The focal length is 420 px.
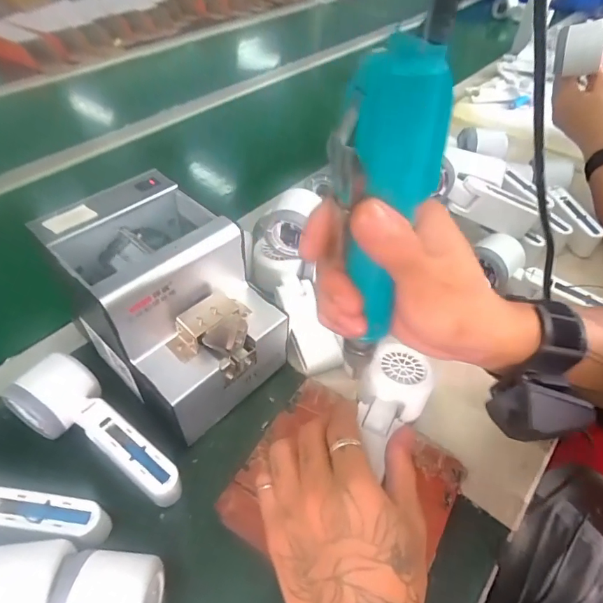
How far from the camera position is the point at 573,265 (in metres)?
0.539

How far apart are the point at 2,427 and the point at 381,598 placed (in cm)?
32.7

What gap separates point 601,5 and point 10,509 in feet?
6.190

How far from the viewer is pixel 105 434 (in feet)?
1.077

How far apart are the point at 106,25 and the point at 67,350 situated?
0.935 meters

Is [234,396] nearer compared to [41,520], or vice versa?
[41,520]

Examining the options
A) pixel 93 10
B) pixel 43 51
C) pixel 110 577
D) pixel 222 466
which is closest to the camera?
pixel 110 577

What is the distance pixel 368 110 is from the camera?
17.3 cm

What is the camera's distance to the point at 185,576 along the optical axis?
0.309 meters

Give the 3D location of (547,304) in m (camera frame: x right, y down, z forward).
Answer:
(0.155, 0.002, 0.267)

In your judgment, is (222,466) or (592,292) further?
(592,292)

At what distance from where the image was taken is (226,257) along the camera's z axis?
361mm

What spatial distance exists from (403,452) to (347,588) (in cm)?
9.0

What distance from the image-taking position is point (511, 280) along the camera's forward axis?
0.471 meters

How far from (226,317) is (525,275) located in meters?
0.329

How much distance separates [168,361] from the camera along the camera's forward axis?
0.333 m

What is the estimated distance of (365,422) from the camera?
32.6 cm

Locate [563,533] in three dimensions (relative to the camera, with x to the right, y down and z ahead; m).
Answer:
(0.285, 0.252, 0.460)

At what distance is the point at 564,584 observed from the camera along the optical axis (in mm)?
422

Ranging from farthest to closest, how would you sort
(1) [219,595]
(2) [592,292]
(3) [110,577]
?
(2) [592,292]
(1) [219,595]
(3) [110,577]

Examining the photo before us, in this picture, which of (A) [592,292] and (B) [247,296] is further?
(A) [592,292]

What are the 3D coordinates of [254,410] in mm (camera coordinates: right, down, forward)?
(-44, 101, 390)

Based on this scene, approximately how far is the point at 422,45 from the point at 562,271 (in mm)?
487
